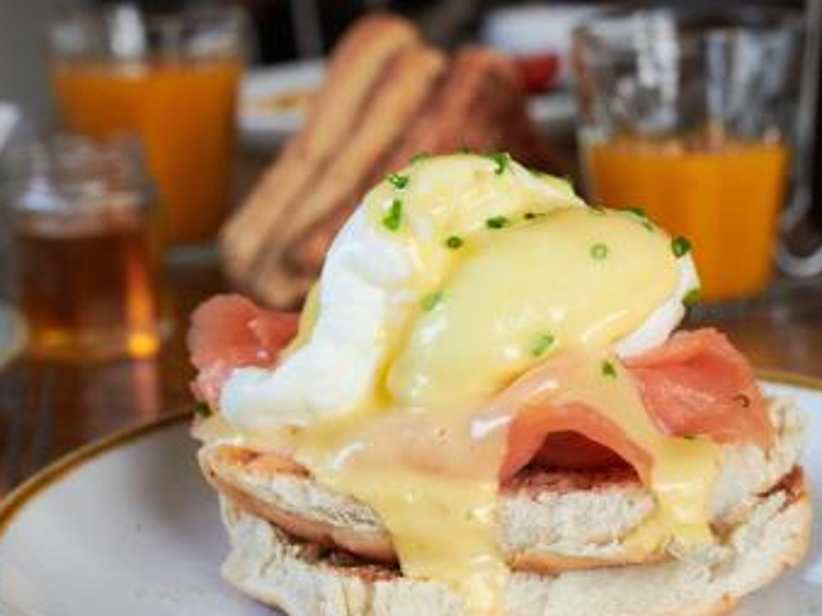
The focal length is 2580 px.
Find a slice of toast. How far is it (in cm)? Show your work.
Pixel: (372, 149)
Opposite edges: (226, 263), (491, 52)
Apparent size = √((491 - 226)² + (263 - 52)²) = 339 px
Physical size ≈ 9.1 cm
Distance from the camera = focal length × physical size / apparent size = 2580 × 9.1 / 339 = 69.3 cm
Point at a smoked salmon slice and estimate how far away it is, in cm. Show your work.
Pixel: (539, 425)
Opposite edges: (190, 348), (772, 425)
Apparent size = √((772 - 190)² + (425 - 348)²) = 587 px
Physical size ≈ 10.8 cm
Distance from the camera = focal length × physical size / apparent size = 2580 × 10.8 / 587 = 47.5 cm
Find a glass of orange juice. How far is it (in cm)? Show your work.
Pixel: (694, 129)
Opposite edges: (653, 10), (750, 294)
Apparent size = √((750 - 653)² + (294 - 10)²) = 300 px
Physical size ≈ 7.8 cm
Distance from the camera = focal length × physical size / apparent size = 2580 × 7.8 / 300 = 67.1 cm
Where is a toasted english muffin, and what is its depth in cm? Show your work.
Pixel: (524, 505)
Opposite edges: (219, 491), (796, 466)
Apparent size = √((796 - 219)² + (491 - 466)²) = 578 px
Physical size ≈ 10.3 cm
Distance from the camera = focal length × physical size / apparent size = 2580 × 10.3 / 578 = 46.0 cm
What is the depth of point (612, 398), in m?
0.458
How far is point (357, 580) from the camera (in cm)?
46.0
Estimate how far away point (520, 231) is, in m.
0.465
